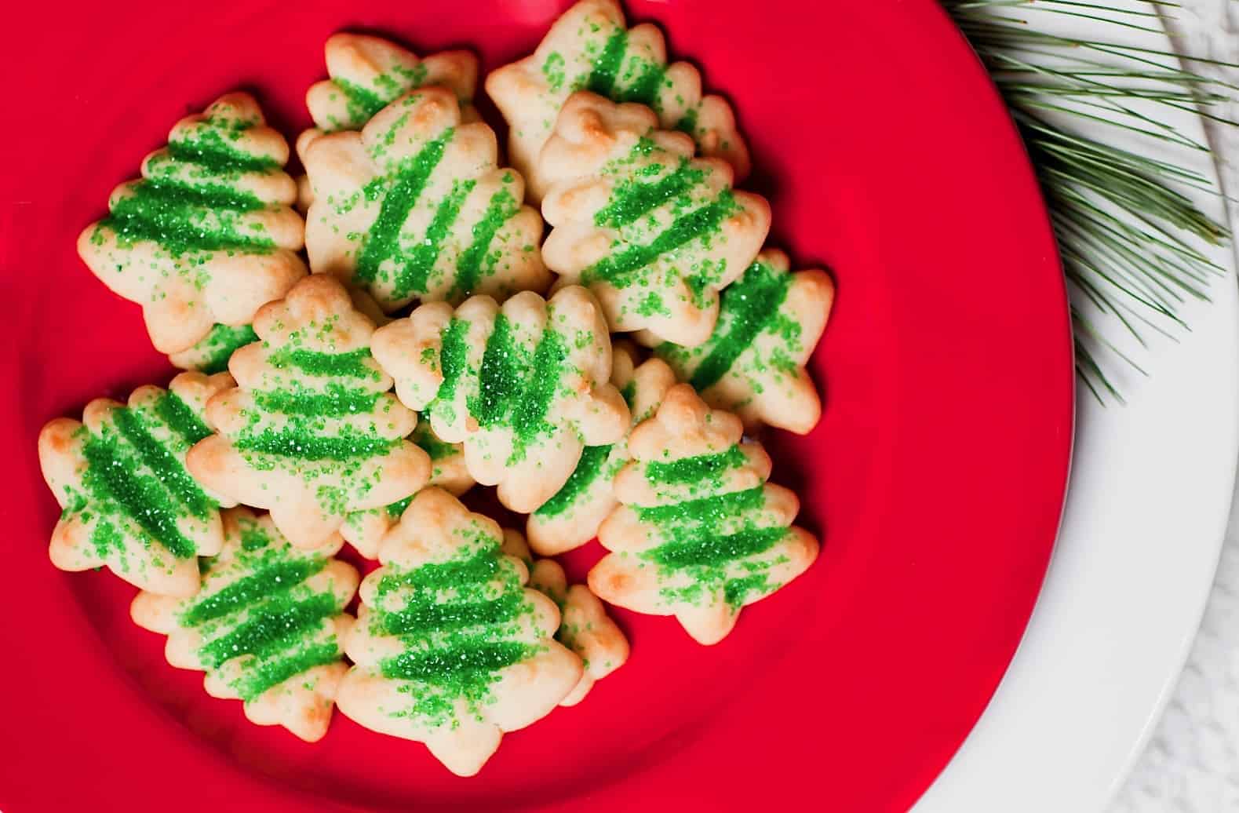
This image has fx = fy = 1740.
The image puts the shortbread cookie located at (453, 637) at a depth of 313 mm.
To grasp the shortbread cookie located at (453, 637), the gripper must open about 38 mm.
